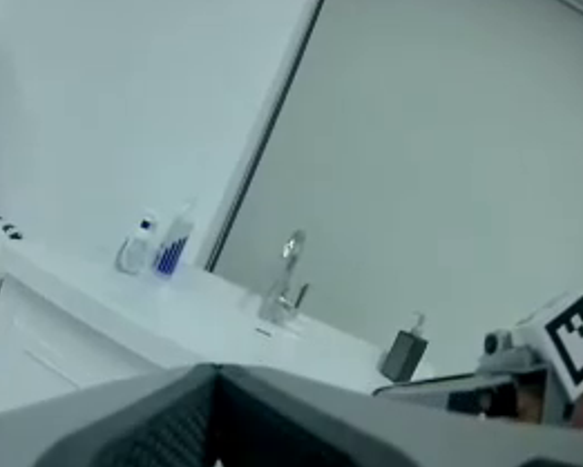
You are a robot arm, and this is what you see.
The scene depth at point [166, 52] is 978 millimetres.
The direct distance between point [394, 65] and point [204, 157] works out to 806 millimetres.
From the viewpoint of this photo, point [394, 65] is 1193 millimetres away.
